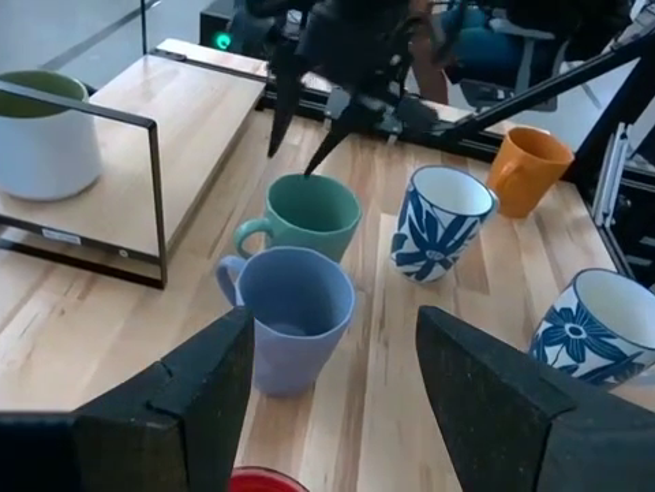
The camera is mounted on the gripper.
If this image were spun half a turn, would the gripper appear right of the pale blue handle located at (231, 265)?
=> no
If someone who confuses left with right were asked to point at the object on the right here, which would they point at, the blue-grey mug located at (437, 202) or the teal green mug located at (313, 216)?
=> the teal green mug
Should someone who says the white mug located at (636, 327) appears left of the gripper in the wrist camera view be corrected?
=> yes
If the pale blue handle were turned to face the white mug located at (636, 327), would it be facing to the right or left in the photo?
=> right
